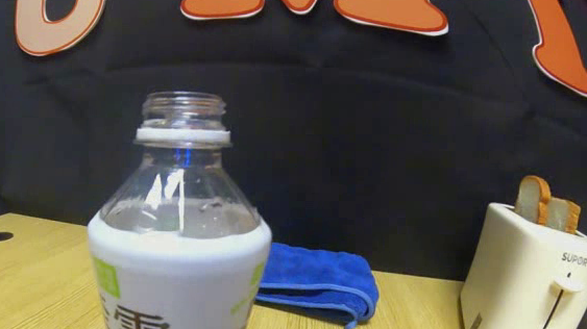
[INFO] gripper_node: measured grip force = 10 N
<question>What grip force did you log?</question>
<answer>10 N</answer>
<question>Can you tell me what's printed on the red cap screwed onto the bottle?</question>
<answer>There's no red cap on the bottle; its top is open.</answer>
<question>please estimate depth for the blue cloth seen at 318,278
(Unit: inches)</question>
<answer>14.6</answer>
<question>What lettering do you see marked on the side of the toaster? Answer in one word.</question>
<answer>SUPOR</answer>
<question>what is distance of the spot at pixel 173,163 to the camera
(Unit: inches)</question>
<answer>3.6</answer>
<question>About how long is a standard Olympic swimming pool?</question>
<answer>50 metres</answer>
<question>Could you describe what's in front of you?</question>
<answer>A clear bottle with a mostly white label stands close to me at a light wooden table. Behind it is a folded blue cloth, and to the right is a cream toaster with bread in it. A dark backdrop with orange shapes hangs behind everything.</answer>
